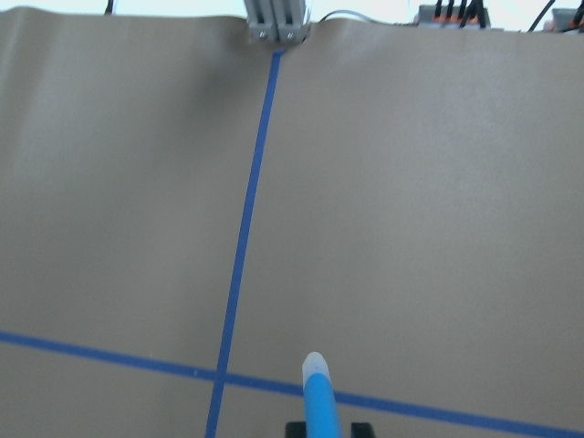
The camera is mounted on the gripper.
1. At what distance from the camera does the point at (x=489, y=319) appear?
Looks like 389mm.
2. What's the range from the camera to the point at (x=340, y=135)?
I'd say 461mm.
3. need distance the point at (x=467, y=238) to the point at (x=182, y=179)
About 307mm apart.
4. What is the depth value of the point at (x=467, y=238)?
I'd estimate 413mm.
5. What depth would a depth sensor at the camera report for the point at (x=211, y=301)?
Estimated at 429mm.
